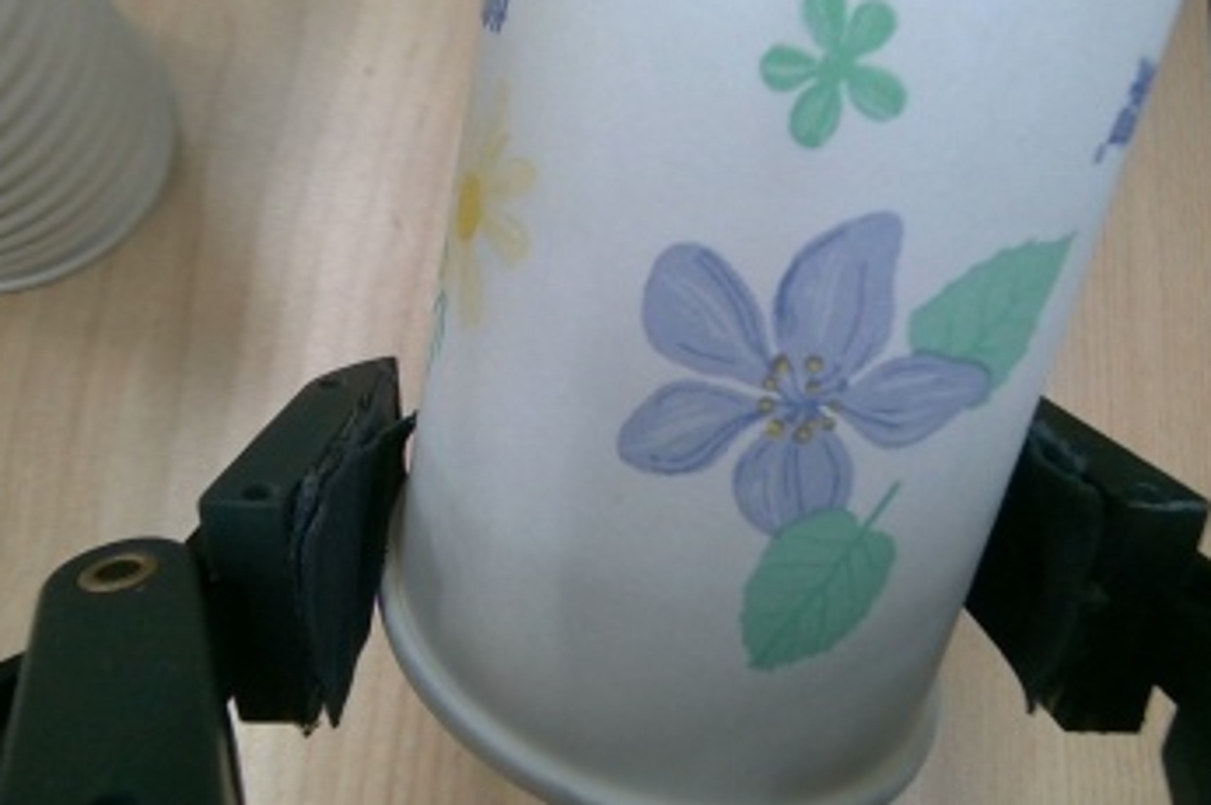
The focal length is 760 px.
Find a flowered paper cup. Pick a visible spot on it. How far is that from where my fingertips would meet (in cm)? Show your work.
Where the fingertips would meet: pixel (642, 450), depth: about 11.4 cm
Flowered paper cup: pixel (792, 166), depth: about 5.2 cm
Ahead = object depth - fingertip depth = 5.2 - 11.4 = -6.2 cm
Right of the fingertips: about 0.5 cm
Down from the fingertips: about -2.3 cm
Distance = sqrt(ahead^2 + right^2 + down^2) = sqrt((-6.2)^2 + 0.5^2 + (-2.3)^2) = 6.6 cm
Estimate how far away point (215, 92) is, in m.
0.173
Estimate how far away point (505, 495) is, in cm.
6.9
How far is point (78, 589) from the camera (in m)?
0.062
